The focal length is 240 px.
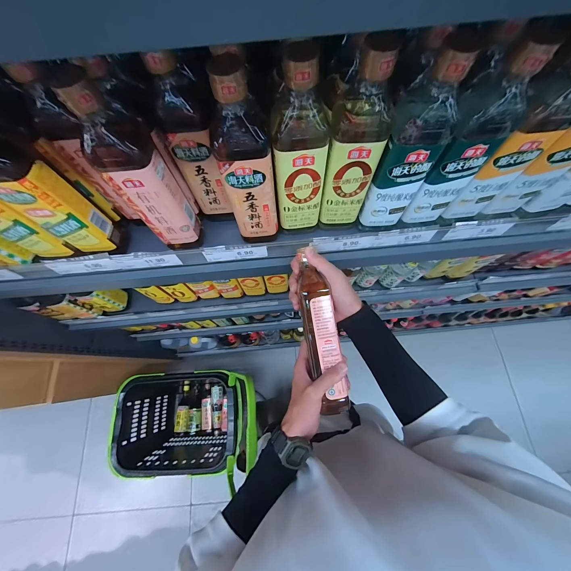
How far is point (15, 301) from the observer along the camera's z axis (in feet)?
1.900

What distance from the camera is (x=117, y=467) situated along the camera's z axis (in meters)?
0.999

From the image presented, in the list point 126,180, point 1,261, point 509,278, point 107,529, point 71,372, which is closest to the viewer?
point 126,180

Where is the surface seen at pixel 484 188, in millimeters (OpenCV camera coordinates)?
(273, -132, 335)

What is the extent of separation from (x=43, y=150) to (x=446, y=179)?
0.493m

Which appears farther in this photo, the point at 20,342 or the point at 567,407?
the point at 567,407

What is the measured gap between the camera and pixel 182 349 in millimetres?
1311

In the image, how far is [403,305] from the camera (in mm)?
973

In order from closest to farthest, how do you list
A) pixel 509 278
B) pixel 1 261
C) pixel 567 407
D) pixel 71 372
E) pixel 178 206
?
pixel 178 206 → pixel 1 261 → pixel 509 278 → pixel 71 372 → pixel 567 407

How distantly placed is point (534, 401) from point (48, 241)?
7.912 ft

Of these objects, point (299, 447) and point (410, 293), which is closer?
point (299, 447)

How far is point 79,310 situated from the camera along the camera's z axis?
0.629m

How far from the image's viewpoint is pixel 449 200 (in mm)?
349

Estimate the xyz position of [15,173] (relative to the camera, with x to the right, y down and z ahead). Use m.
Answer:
(-0.287, -0.119, 0.259)

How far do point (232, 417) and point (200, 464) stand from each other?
0.228 meters

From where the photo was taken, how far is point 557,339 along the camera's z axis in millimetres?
1366

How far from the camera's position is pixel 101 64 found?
22.8 centimetres

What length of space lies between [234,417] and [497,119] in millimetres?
1070

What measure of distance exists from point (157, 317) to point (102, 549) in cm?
141.7

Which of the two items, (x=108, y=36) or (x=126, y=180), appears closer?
(x=126, y=180)

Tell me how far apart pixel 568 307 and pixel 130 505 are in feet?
7.910

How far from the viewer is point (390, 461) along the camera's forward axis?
1.048 feet

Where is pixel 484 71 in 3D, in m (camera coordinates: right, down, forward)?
(0.205, -0.220, 0.250)
